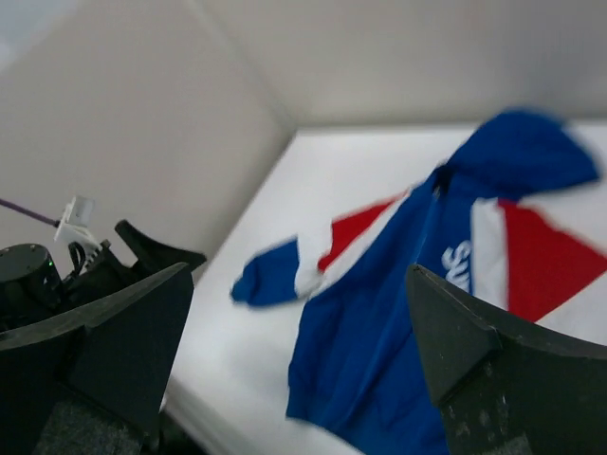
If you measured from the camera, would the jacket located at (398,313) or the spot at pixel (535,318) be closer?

the spot at pixel (535,318)

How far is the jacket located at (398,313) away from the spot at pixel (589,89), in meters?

approx. 0.468 m

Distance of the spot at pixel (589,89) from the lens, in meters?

approx. 0.585 m

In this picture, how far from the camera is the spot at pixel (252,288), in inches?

approx. 29.6 in

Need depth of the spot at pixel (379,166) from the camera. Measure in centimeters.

approx. 76.3 cm

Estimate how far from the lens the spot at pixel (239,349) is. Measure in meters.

approx. 0.698 m

